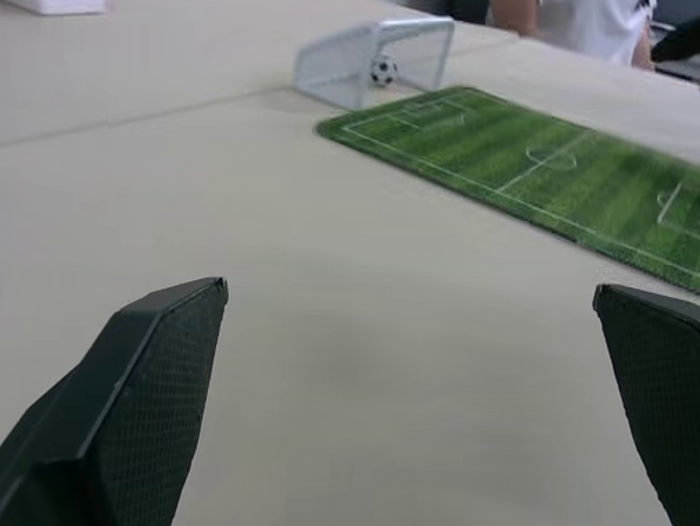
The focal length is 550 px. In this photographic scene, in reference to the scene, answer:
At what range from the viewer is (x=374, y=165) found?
289 millimetres

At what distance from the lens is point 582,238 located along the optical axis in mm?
248

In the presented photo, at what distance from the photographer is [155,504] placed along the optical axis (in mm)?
70

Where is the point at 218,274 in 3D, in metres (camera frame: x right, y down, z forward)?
(-0.044, 0.004, 0.186)

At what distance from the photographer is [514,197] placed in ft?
0.904

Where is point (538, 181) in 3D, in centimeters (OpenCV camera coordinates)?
(10.4, -4.5, 29.9)

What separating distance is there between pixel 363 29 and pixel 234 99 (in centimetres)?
9.0

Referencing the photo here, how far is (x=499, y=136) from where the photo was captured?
35.5 centimetres

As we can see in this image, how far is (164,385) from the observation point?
73 millimetres

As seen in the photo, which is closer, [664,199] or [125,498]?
[125,498]

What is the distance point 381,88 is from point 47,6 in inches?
11.06

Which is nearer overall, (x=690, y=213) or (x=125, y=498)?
(x=125, y=498)

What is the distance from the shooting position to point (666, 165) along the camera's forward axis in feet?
1.165

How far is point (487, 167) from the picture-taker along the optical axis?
305 millimetres

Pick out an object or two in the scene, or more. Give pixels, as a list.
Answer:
- soccer ball [383,70]

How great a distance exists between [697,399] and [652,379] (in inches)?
0.45

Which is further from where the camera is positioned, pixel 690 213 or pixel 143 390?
pixel 690 213

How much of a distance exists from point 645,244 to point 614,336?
0.183 metres
